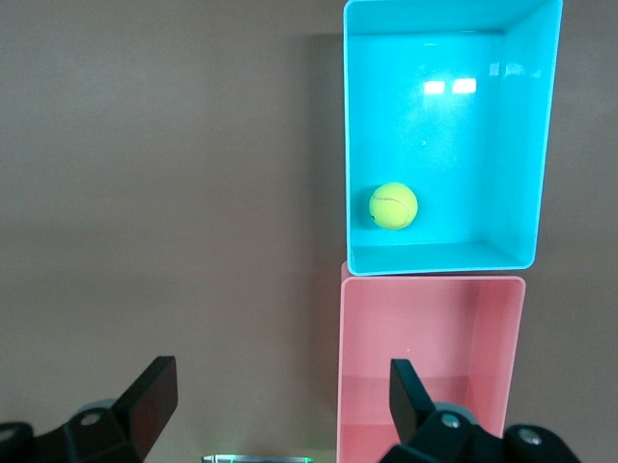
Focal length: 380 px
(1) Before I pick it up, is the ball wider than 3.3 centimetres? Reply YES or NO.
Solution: YES
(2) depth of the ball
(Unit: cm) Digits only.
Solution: 49.6
